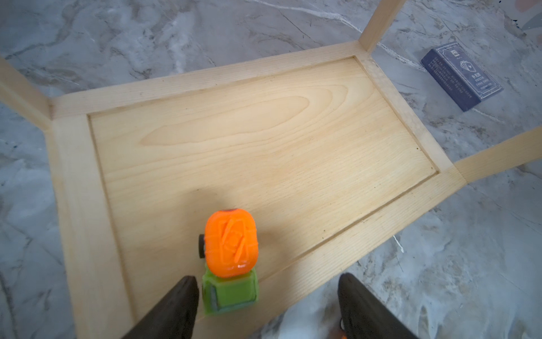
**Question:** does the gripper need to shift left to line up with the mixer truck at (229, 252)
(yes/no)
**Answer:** yes

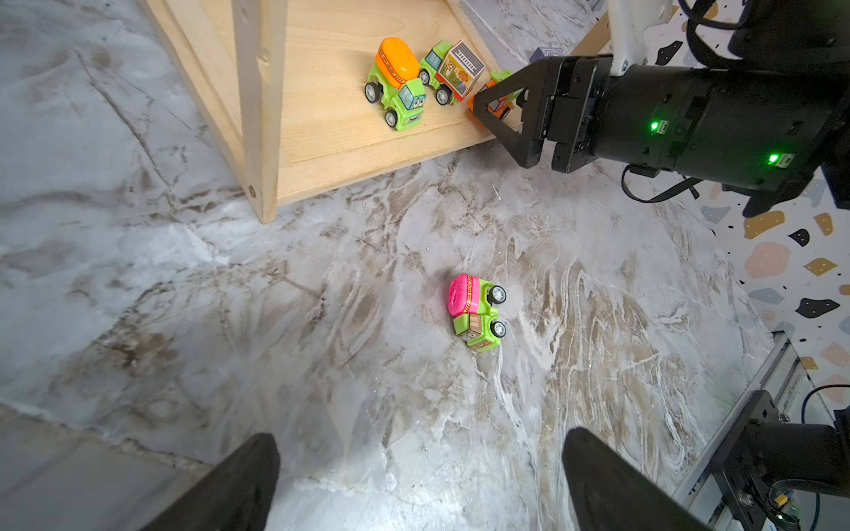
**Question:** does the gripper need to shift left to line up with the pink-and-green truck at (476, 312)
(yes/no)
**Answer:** no

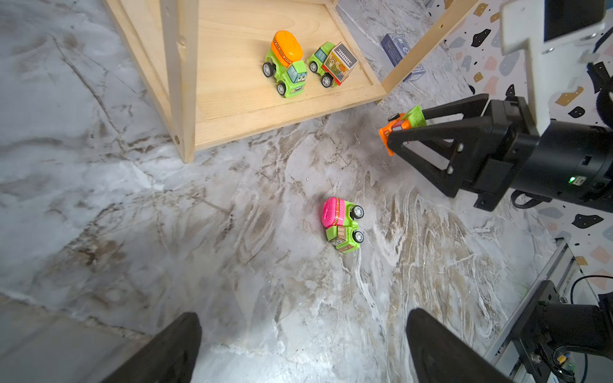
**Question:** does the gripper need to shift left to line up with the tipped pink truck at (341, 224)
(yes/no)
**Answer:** no

